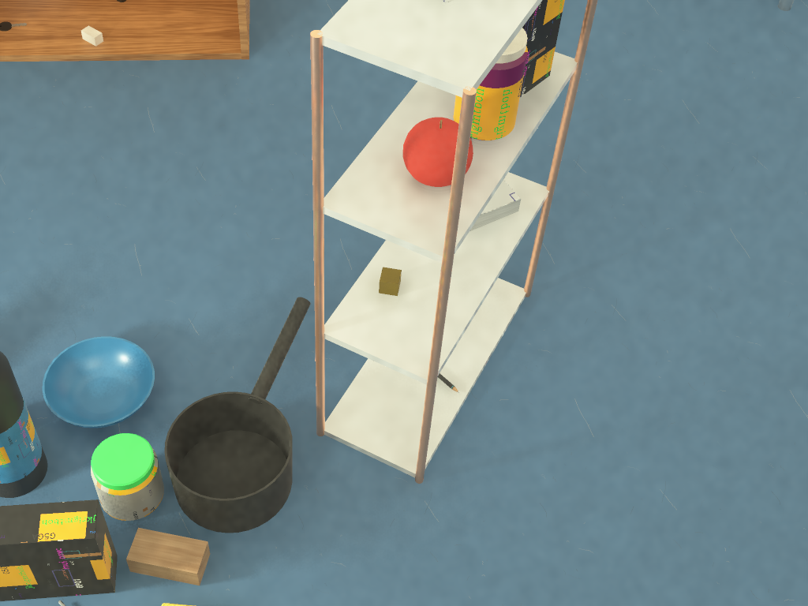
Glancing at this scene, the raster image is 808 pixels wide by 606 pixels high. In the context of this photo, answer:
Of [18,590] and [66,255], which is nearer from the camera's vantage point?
[18,590]

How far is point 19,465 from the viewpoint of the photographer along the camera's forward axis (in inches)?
56.70

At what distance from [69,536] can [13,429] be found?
18.3 cm

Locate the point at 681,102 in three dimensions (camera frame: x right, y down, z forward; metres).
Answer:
(0.537, -0.389, 2.095)

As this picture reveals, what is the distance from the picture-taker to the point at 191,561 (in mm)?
1405

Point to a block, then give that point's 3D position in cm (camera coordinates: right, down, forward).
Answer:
(168, 556), at (-30.6, 33.0, 140.7)

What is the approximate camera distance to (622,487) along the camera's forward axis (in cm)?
155.0

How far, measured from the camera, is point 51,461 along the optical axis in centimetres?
152.6

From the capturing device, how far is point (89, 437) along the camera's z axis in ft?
5.099

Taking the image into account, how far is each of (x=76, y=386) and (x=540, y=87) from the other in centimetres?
80.3

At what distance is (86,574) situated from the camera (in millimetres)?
1359

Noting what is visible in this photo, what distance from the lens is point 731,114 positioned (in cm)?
208.0

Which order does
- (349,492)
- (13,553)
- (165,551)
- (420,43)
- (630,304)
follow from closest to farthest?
(420,43) → (13,553) → (165,551) → (349,492) → (630,304)

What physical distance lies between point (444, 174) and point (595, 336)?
24.32 inches

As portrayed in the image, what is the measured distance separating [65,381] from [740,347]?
1043 millimetres

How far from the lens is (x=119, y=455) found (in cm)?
142.9

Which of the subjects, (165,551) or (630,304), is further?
(630,304)

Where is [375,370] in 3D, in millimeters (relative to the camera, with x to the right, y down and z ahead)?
(-43, 102, 1642)
